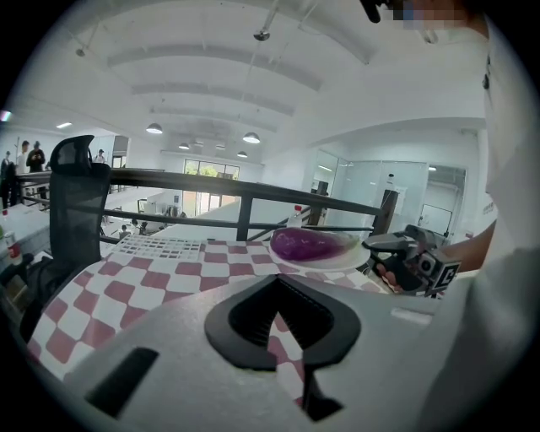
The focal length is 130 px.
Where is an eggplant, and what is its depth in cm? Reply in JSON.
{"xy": [291, 243], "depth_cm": 14.7}
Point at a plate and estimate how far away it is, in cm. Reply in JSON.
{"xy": [357, 256], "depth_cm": 16.6}
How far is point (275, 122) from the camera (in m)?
4.04
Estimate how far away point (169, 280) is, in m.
0.29
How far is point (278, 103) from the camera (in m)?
3.12
